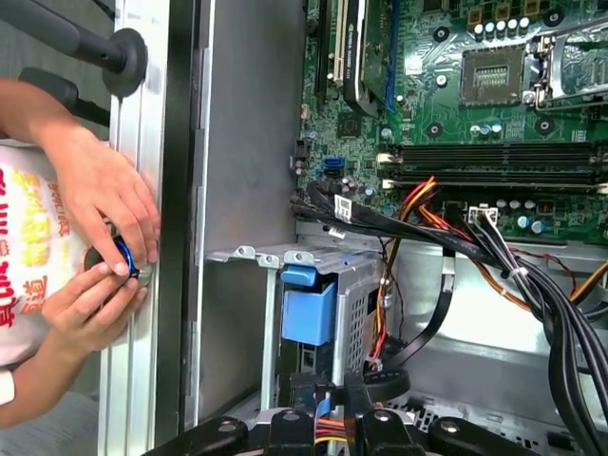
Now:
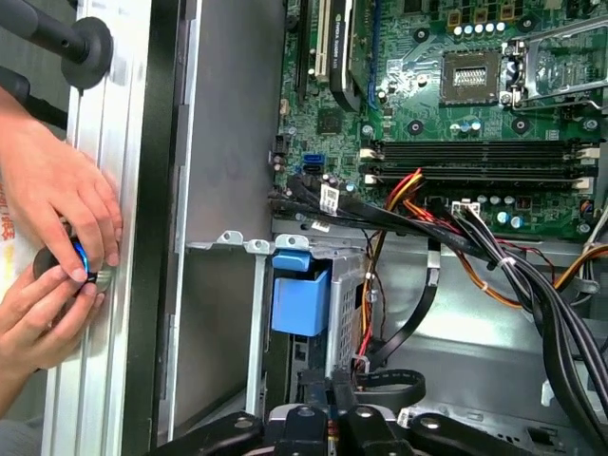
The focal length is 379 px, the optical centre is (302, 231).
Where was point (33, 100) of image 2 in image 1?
[82, 102]
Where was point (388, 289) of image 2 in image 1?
[407, 291]
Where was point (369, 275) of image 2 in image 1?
[383, 281]
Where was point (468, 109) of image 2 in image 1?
[490, 110]
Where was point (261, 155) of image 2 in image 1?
[283, 160]
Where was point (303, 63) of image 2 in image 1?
[323, 67]
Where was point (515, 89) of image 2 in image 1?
[539, 89]
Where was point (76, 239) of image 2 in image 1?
[120, 238]
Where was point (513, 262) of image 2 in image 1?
[525, 272]
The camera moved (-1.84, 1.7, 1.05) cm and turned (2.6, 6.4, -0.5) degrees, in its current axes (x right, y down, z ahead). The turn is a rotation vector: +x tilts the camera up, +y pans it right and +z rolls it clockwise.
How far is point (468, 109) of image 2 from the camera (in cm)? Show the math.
Match in image 1: (490, 110)
Lens distortion: small
Without the rotation = (490, 110) rotated by (-2.6, -6.4, 0.5) degrees = (439, 135)
Disparity in x = 439 - 468 = -29 px
Pixels from centre = 439 - 302 = 137 px
Depth = (focal length * move right - pixels from centre * move ahead) / disparity = (379 * (-1.84) - 137 * 1.05) / (-29) = (-697.36 - 143.85) / (-29) = -841.21 / (-29) = 29.0 cm
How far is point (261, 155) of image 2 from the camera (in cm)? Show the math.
Match in image 1: (283, 160)
Lens distortion: small
Without the rotation = (283, 160) rotated by (-2.6, -6.4, 0.5) degrees = (241, 177)
Disparity in y = 177 - 155 = 22 px
Pixels from centre = 177 - 231 = -54 px
Depth = (focal length * move down - pixels from centre * move ahead) / disparity = (379 * 1.7 - (-54) * 1.05) / 22 = (644.3 - (-56.7)) / 22 = 701 / 22 = 31.9 cm
